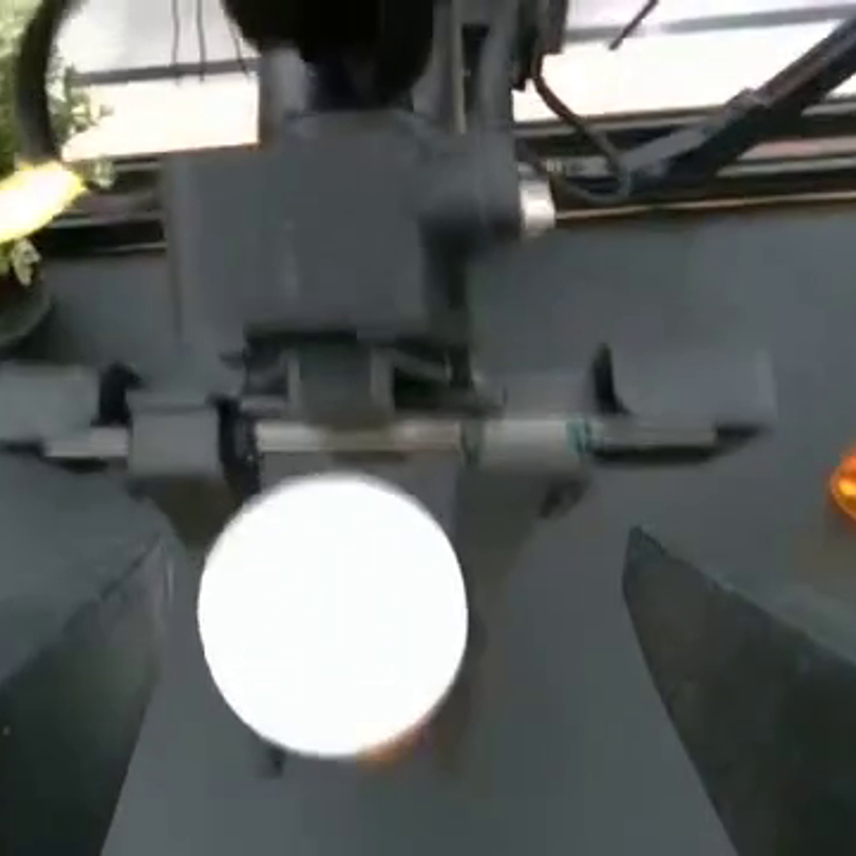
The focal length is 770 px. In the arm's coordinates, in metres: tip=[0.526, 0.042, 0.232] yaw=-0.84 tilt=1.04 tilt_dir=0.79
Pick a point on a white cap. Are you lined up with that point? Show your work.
White cap: pixel (331, 598)
Spot straight below the gripper: (401, 638)
Offset right in the image ≈ -0.011 m
Offset up in the image ≈ 0.007 m
Image right, in the arm's axes = (cos(yaw), sin(yaw)) = (cos(-0.84), sin(-0.84)) = (0.667, -0.745)
Image up, in the arm's axes = (-sin(yaw), cos(yaw)) = (0.745, 0.667)
Move = offset right × image right + offset up × image up = -0.011 × (0.667, -0.745) + 0.007 × (0.745, 0.667) = (-0.002, 0.013) m
Target = tip + move = (0.526, 0.042) + (-0.002, 0.013) = (0.524, 0.055) m
Length of the move = √((-0.002)² + 0.013²) = 0.013 m
Lined up (within 0.02 m)? 0.013 < 0.02, so yes
